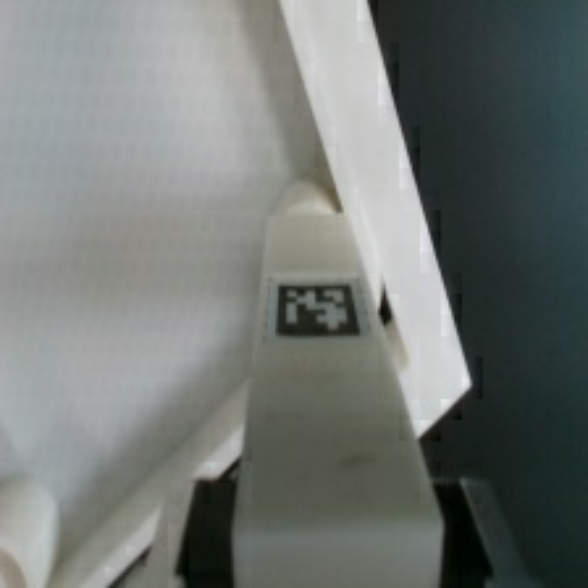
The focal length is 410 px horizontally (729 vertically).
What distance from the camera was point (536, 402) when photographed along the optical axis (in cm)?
21.2

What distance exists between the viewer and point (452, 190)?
19.1 centimetres

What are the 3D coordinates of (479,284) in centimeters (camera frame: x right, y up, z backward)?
(8.7, 0.1, -20.0)

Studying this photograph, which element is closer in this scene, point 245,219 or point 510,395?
point 245,219

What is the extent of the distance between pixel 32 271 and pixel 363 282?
0.523 feet

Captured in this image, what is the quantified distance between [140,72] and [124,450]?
0.104 m

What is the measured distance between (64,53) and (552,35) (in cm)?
20.7

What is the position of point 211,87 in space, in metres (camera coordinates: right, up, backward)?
(-0.037, 0.048, -0.177)

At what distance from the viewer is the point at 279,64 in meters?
0.176

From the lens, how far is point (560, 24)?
179 mm

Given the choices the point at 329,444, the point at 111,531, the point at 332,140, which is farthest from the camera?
the point at 111,531

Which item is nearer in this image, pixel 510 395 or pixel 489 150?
pixel 489 150

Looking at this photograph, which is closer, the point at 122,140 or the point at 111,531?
the point at 122,140

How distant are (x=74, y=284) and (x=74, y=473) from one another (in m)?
0.057

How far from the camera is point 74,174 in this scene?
182 mm

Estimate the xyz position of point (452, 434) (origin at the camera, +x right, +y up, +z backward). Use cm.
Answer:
(8.0, -4.2, -21.4)

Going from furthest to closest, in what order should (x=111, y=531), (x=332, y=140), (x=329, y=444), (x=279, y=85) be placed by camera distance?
(x=111, y=531) > (x=279, y=85) > (x=332, y=140) > (x=329, y=444)

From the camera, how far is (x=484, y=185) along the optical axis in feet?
0.625

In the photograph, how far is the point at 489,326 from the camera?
0.669ft

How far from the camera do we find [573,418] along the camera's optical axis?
21.5 centimetres

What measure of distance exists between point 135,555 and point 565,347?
21.6cm

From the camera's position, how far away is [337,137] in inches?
6.16

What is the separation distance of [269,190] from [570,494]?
0.186 m
